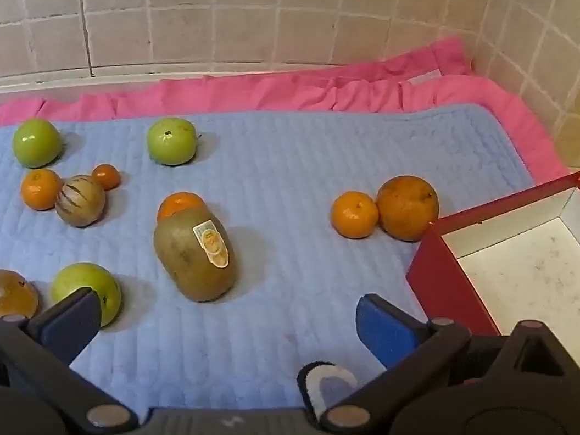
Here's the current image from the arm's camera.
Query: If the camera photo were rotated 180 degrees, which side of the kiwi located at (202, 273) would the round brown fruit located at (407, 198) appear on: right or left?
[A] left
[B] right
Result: [A] left
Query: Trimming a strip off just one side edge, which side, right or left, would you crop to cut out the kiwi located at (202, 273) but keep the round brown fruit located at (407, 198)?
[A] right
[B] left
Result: [B] left
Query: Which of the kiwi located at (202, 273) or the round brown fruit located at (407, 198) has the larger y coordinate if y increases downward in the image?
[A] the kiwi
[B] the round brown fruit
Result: [A] the kiwi
